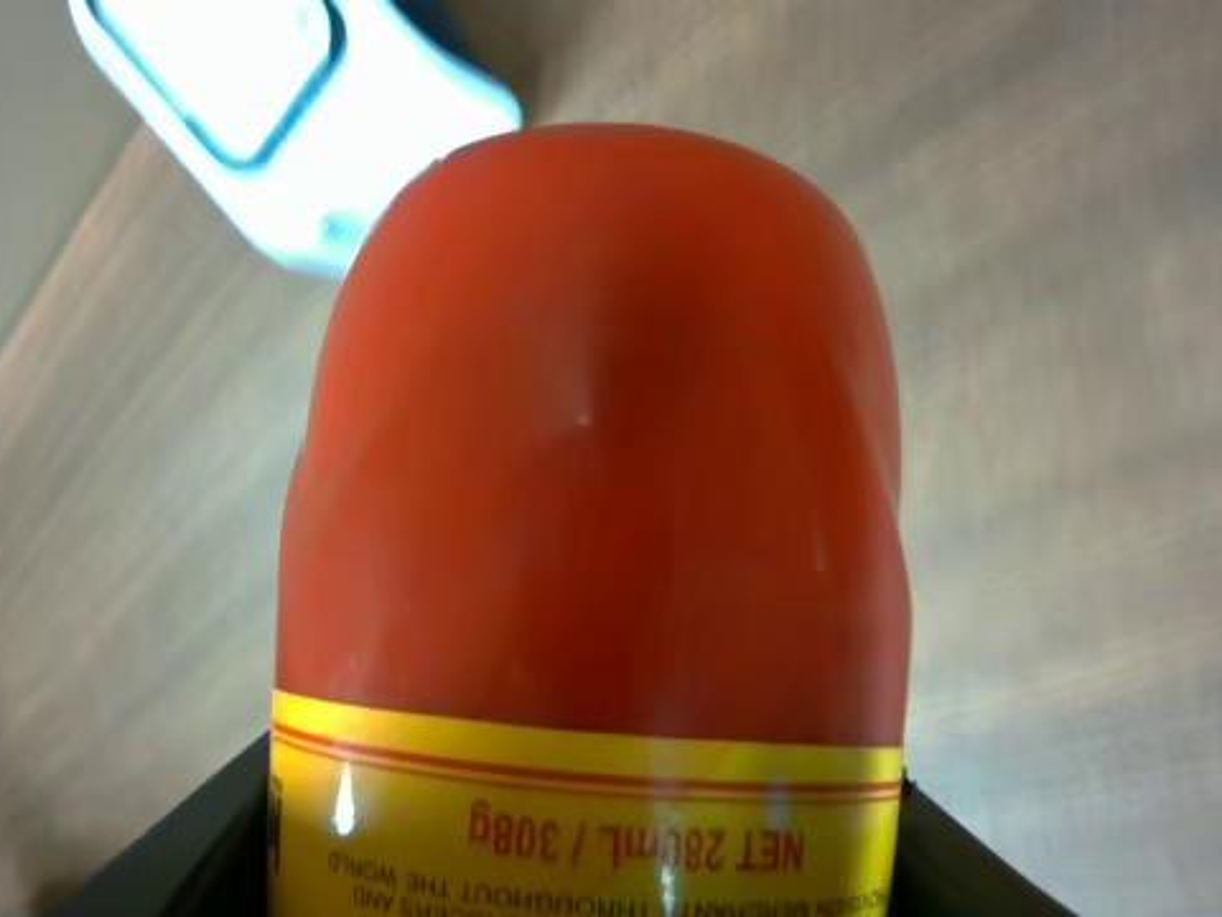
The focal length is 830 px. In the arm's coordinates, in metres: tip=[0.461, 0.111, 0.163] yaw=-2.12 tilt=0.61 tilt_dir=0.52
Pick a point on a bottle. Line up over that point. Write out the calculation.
Bottle: at (599, 620)
Spot straight below the gripper: (880, 501)
Error right in the image ≈ 0.018 m (as if seen from straight overhead; perspective puts the point's pixel left of the landing spot)
Error up in the image ≈ 0.028 m (as if seen from straight overhead; perspective puts the point's pixel below the landing spot)
Image right, in the arm's axes = (cos(yaw), sin(yaw)) = (cos(-2.12), sin(-2.12)) = (-0.522, -0.853)
Image up, in the arm's axes = (-sin(yaw), cos(yaw)) = (0.853, -0.522)
Move = error right × image right + error up × image up = 0.018 × (-0.522, -0.853) + 0.028 × (0.853, -0.522) = (0.014, -0.030) m
Target = tip + move = (0.461, 0.111) + (0.014, -0.030) = (0.475, 0.081) m
Distance to move = √(0.014² + (-0.030)²) = 0.033 m
Already lined up (within 0.02 m)? 0.033 ≥ 0.02, so no
